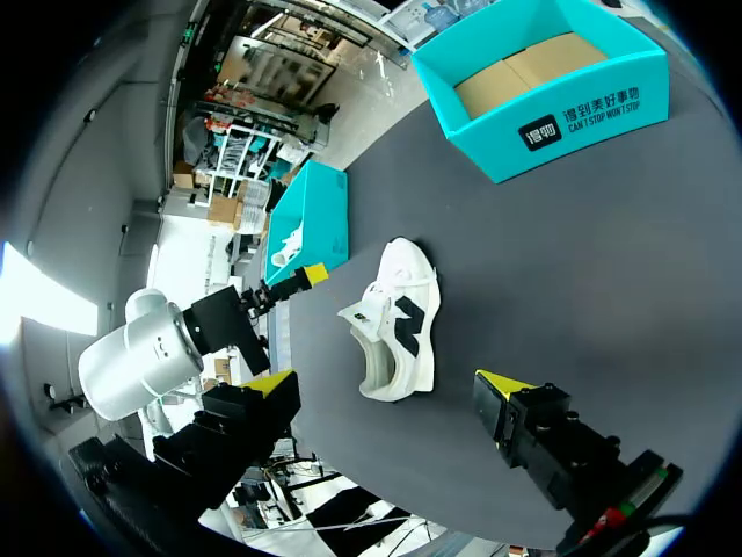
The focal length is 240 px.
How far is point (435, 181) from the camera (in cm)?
44.3
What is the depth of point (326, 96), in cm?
334.1
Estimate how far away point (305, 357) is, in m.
0.817
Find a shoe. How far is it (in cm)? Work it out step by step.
Location: (395, 312)
Edges: (379, 266), (413, 391)
Apparent span = √((413 − 379)² + (391 − 266)²) = 130 px
Actual span ≈ 22.7 cm
Distance = focal length × actual span / apparent span = 240 × 22.7 / 130 = 41.9 cm
